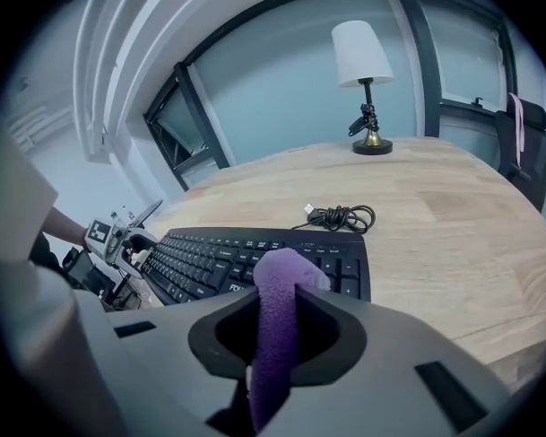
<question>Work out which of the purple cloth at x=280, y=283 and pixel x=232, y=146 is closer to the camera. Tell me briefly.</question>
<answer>The purple cloth at x=280, y=283 is closer to the camera.</answer>
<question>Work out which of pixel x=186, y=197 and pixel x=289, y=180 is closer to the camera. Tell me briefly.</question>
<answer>Pixel x=289, y=180 is closer to the camera.</answer>
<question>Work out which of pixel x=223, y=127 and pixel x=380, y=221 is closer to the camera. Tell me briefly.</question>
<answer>Pixel x=380, y=221 is closer to the camera.</answer>
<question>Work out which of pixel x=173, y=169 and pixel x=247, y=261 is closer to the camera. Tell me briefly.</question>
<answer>Pixel x=247, y=261 is closer to the camera.</answer>
